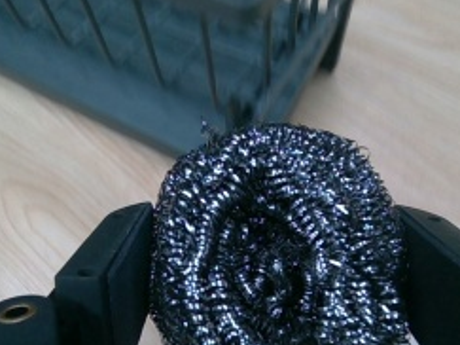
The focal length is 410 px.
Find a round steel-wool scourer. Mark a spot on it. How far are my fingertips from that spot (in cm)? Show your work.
Where the fingertips would meet: pixel (270, 243), depth ≈ 11.2 cm
Round steel-wool scourer: pixel (275, 304), depth ≈ 8.3 cm
Ahead = object depth - fingertip depth = 8.3 - 11.2 = -2.9 cm
Right of the fingertips ≈ -0.1 cm
Down from the fingertips ≈ 1.1 cm
Straight-line distance = √(ahead² + right² + down²) = √((-2.9)² + (-0.1)² + 1.1²) = 3.1 cm
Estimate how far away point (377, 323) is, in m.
0.08
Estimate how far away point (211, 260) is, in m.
0.09
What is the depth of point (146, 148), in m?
0.22
